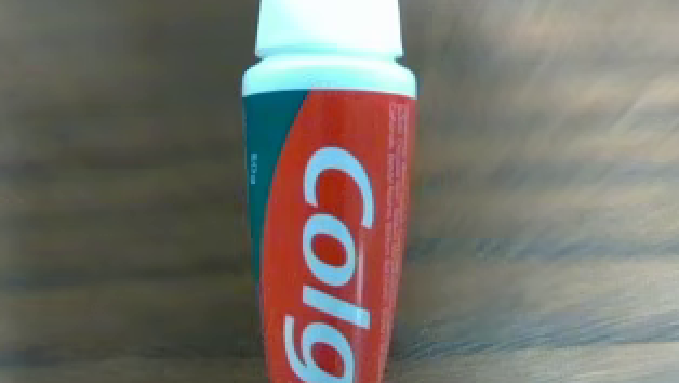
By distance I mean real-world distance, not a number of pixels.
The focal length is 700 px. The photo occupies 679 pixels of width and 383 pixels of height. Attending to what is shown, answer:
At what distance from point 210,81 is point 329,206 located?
6.2 cm

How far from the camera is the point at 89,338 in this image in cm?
12.5

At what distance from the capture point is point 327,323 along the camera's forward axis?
7.7cm

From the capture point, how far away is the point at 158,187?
0.128 meters

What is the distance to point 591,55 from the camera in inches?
5.29

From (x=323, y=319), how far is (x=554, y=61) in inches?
3.17

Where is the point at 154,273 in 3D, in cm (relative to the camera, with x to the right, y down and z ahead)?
(-3.4, 1.5, 12.6)

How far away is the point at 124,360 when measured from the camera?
0.125 m

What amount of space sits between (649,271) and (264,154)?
3.36 inches

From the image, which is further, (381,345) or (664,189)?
(664,189)

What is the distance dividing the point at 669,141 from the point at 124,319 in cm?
10.6

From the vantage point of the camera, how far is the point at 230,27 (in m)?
0.131

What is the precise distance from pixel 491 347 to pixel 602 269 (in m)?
0.025

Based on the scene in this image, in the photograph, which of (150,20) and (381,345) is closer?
(381,345)

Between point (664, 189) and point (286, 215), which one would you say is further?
point (664, 189)

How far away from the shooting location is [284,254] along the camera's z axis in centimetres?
7.8

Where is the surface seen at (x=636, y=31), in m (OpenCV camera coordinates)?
(0.056, -0.031, 0.135)

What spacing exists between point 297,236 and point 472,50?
0.070 meters

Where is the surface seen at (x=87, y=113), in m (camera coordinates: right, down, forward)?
(-0.047, -0.014, 0.128)

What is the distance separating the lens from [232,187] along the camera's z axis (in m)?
0.129

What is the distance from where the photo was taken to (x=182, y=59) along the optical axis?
130 mm
